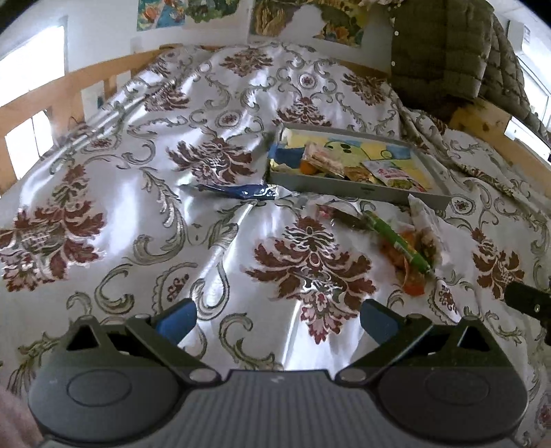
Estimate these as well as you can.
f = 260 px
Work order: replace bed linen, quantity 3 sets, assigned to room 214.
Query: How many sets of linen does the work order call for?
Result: 3 sets
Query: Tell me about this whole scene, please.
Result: A bed is spread with a pale cover decorated with dark reddish flowers and curling scrolls. A tray of colourful items sits towards the far side, with a few loose things lying in front of it, including a slim green one. Black gripper parts reach into view from the bottom and the right edge.
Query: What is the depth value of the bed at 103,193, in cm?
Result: 25.0
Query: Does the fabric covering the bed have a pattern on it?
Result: Yes, it does.
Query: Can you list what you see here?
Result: A bed with a patterned cover, a tray of colourful things, some loose items beside it, a dark cushion-like object and black gripper parts.
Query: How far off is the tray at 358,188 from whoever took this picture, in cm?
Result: 41.7
